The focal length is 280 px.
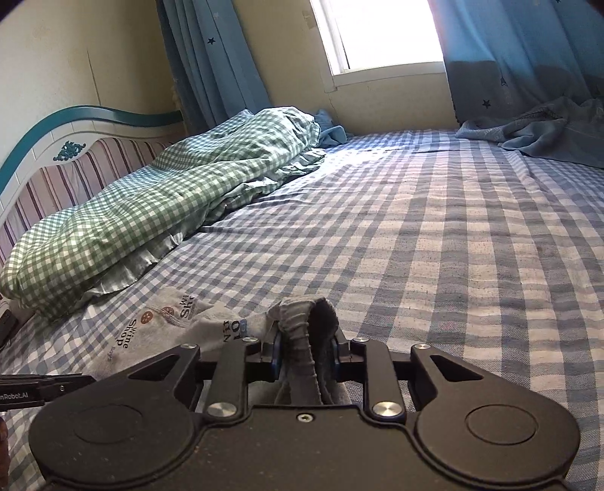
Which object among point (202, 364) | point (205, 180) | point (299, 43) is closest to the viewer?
point (202, 364)

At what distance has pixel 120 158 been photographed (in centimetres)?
101.5

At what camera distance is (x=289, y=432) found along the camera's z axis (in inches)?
1.97

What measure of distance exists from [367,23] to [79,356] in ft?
4.58

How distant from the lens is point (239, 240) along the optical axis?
19.00 inches

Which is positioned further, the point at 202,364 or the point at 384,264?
the point at 384,264

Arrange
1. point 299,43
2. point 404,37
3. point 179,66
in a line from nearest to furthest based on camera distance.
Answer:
point 404,37, point 299,43, point 179,66

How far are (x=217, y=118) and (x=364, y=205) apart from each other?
1.04 meters

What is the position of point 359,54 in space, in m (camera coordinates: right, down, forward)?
(0.231, -0.891, 0.968)

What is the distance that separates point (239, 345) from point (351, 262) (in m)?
0.25

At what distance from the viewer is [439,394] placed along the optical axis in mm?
58

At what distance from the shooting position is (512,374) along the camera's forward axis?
0.15m

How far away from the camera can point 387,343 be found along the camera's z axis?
0.22m

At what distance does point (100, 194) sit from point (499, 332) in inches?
35.16

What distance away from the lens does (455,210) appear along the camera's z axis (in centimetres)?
37.4

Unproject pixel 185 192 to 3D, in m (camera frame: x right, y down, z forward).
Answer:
(-0.247, -0.139, 0.531)

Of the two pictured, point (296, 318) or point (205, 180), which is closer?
point (296, 318)

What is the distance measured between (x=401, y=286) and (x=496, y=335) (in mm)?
111

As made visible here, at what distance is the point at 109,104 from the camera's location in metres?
0.94

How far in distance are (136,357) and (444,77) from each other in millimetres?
1186

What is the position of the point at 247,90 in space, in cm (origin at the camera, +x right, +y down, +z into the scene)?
(-26.6, -77.9, 110.3)

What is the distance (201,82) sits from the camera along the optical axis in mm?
1077

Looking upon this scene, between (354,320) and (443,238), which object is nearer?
(354,320)
